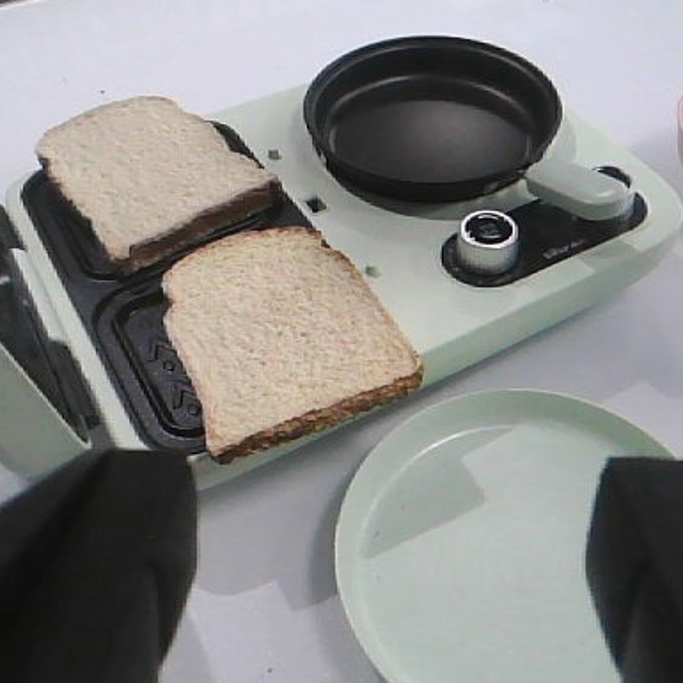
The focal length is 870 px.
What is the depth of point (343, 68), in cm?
59.7
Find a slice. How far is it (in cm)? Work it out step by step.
Pixel: (286, 341)
Opposite edges: (185, 363), (375, 298)
Span in the image = √((375 - 185)² + (363 - 298)²) = 201 px
Actual span ≈ 10.0 cm
Depth = focal length · actual span / span in the image = 870 · 10.0 / 201 = 43.3 cm
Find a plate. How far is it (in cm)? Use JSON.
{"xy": [467, 508], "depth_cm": 44.1}
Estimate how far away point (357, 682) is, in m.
0.39
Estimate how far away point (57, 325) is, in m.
0.44
